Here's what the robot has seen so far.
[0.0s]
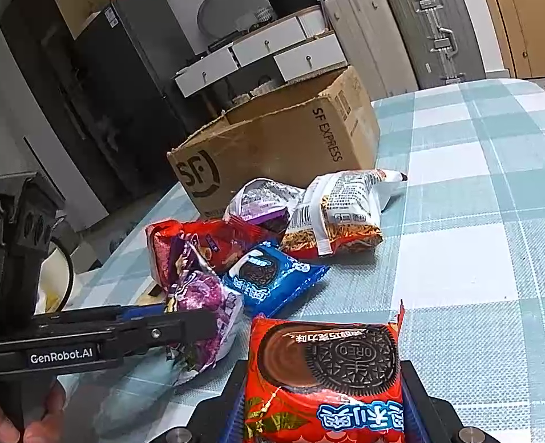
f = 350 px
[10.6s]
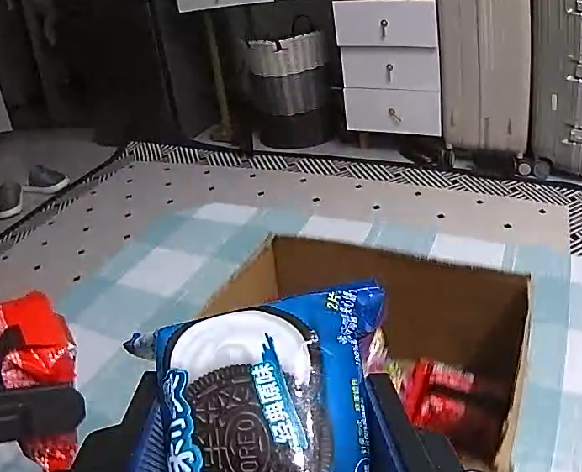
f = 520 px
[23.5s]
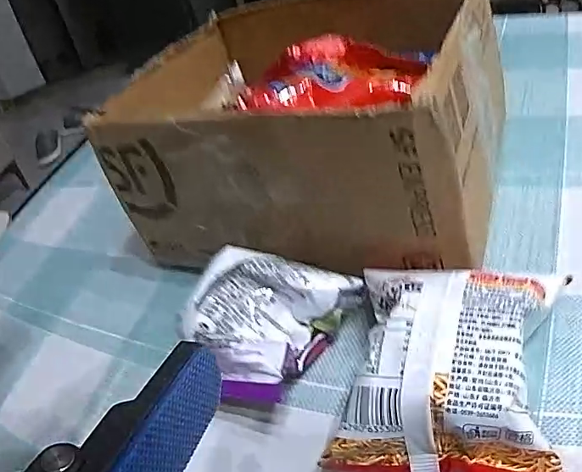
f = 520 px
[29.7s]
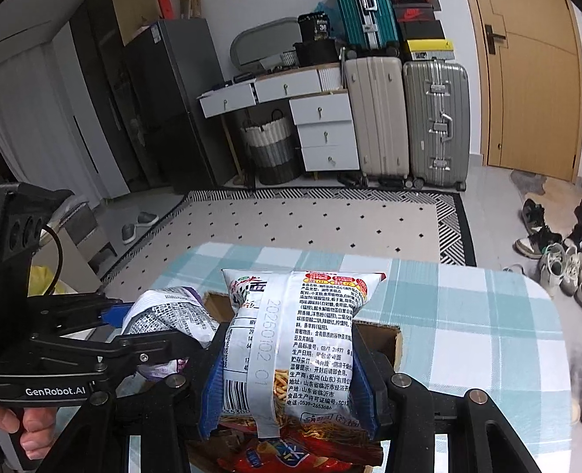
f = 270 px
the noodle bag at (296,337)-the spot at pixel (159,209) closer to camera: the noodle bag at (296,337)
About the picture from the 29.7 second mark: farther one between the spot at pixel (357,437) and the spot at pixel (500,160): the spot at pixel (500,160)
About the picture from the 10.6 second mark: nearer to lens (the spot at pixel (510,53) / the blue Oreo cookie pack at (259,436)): the blue Oreo cookie pack at (259,436)
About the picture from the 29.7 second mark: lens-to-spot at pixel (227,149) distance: 2.200 meters
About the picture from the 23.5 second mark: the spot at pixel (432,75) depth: 0.183 meters
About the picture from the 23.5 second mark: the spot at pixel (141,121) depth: 0.246 meters
